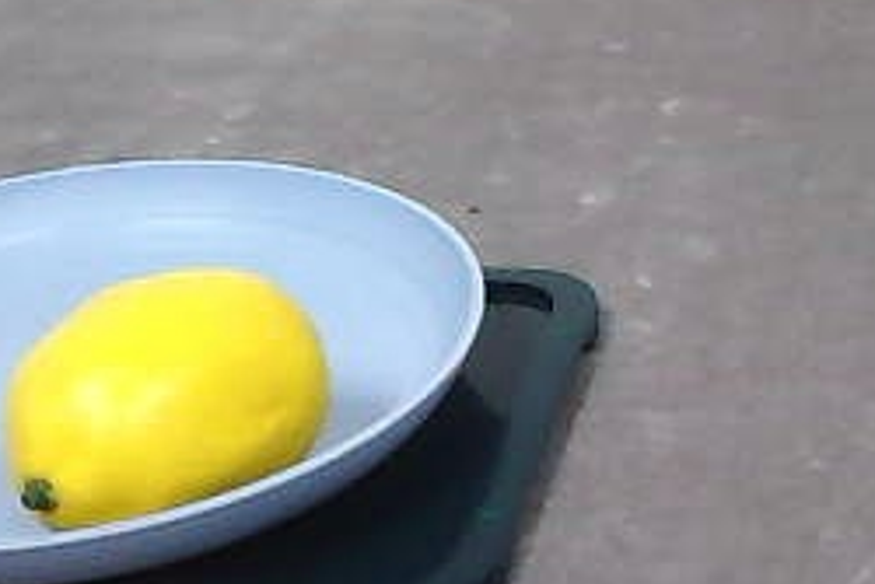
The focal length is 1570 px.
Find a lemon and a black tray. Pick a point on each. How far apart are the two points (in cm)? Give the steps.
Lemon: pixel (180, 382), depth ~ 32.6 cm
Black tray: pixel (404, 557), depth ~ 34.8 cm
Difference across the image ~ 5.7 cm
Depth difference = 34.8 - 32.6 = 2.2 cm
Total distance = sqrt(difference across the image**2 + depth difference**2) = sqrt(5.7**2 + 2.2**2) = 6.1 cm
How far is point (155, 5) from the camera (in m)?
0.713
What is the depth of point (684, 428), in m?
0.395
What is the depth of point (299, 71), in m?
0.631
